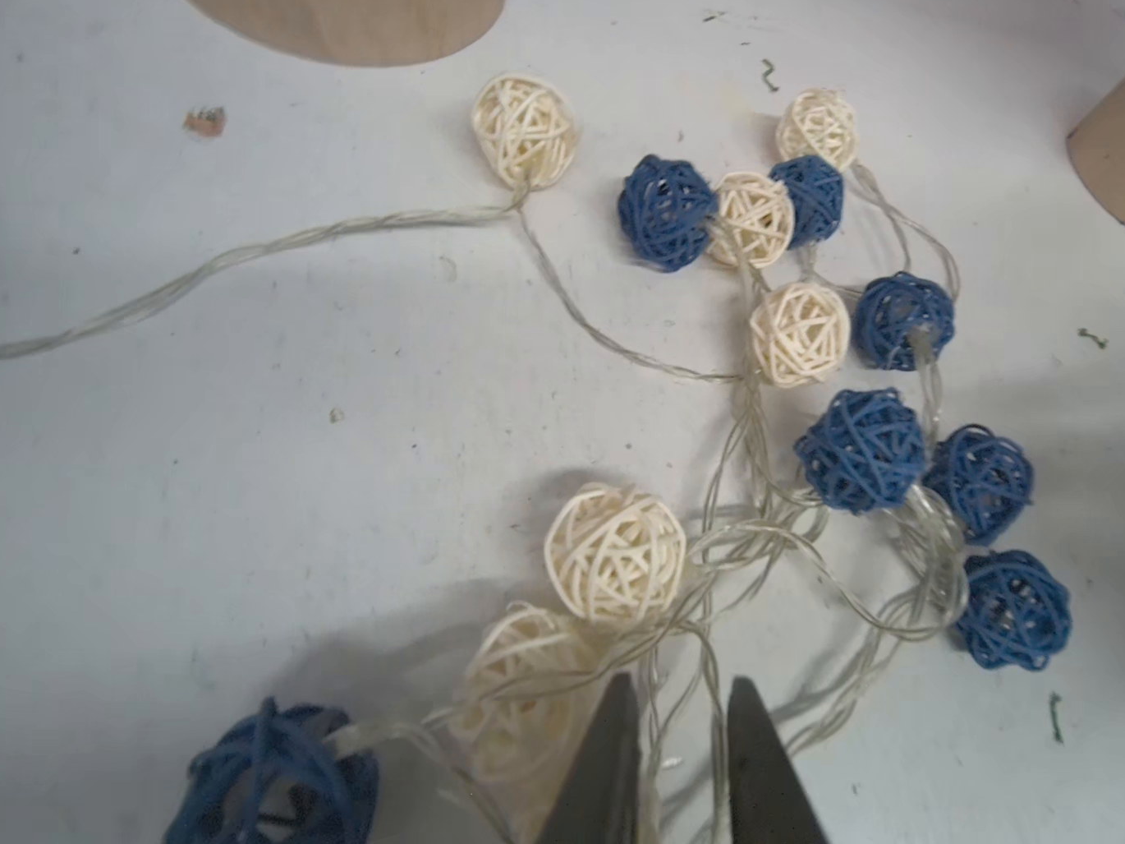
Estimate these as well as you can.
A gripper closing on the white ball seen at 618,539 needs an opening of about 3.0 cm.
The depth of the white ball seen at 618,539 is 11.5 cm.
